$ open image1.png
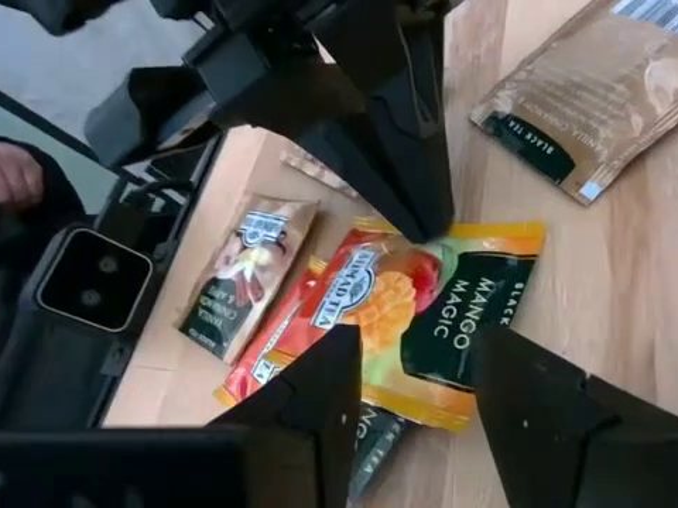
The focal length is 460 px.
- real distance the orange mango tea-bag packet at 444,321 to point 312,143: 0.06 metres
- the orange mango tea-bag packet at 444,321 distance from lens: 0.11 metres
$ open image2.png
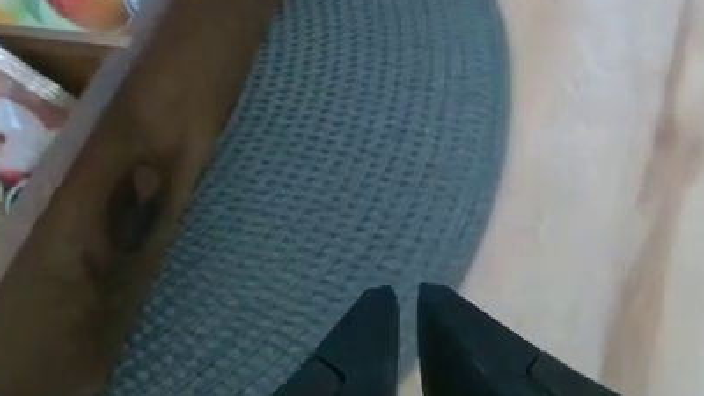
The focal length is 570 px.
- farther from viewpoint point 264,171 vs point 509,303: Point 264,171
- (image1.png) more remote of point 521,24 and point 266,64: Point 521,24
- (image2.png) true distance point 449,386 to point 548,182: 0.09 metres
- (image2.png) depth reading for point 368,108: 0.18 metres
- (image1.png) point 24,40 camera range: 1.76 metres
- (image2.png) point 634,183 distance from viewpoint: 0.16 metres
